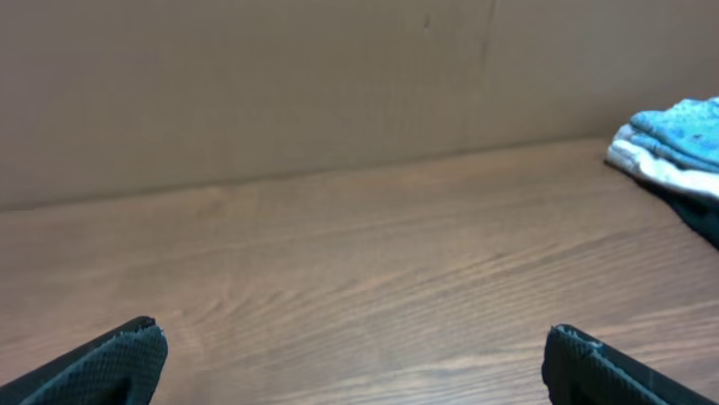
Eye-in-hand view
The z-distance from the camera to point x=9, y=362 is 14 in.
Point x=365, y=201 appears at a camera distance of 23 in.
The Euclidean distance from point x=371, y=294 to point x=105, y=18 measures 17 in.
Taking depth into account, point x=365, y=201 and point x=9, y=362 are 17 in apart.
Of point x=65, y=147 and point x=371, y=294, nearest the camera position is point x=371, y=294.
